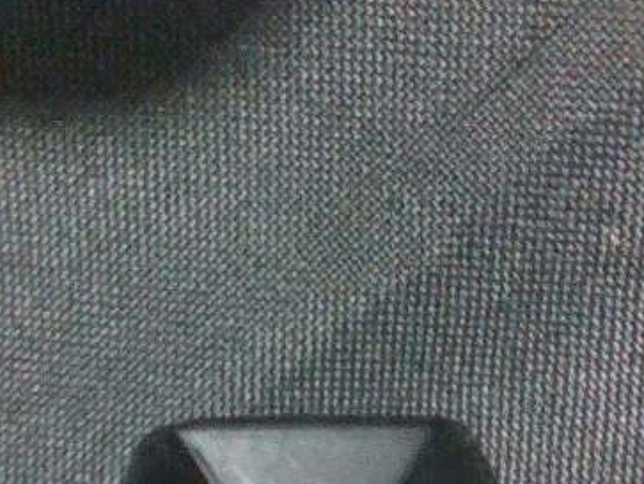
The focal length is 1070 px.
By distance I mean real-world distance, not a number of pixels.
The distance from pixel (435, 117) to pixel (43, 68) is 0.07 m.
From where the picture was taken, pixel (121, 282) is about 0.19 m away.
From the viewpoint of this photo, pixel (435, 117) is 0.19 m away.
